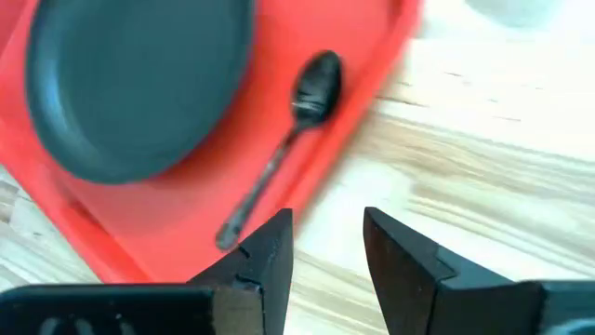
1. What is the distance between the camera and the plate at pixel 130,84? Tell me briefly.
I'd estimate 11.1 inches.
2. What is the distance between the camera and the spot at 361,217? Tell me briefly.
I'd estimate 8.5 inches.
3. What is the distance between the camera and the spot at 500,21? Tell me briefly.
I'd estimate 7.8 inches.
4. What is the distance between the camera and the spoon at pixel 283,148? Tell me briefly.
I'd estimate 9.2 inches.
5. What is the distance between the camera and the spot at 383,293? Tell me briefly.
I'd estimate 3.4 inches.
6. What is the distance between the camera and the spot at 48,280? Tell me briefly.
I'd estimate 12.5 inches.
